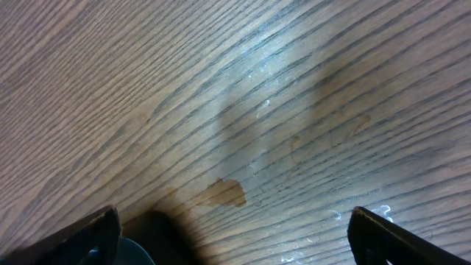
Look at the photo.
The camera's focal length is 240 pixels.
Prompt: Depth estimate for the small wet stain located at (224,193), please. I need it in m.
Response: ~0.188 m

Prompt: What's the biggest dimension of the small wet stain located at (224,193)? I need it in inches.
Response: ~1.4 in

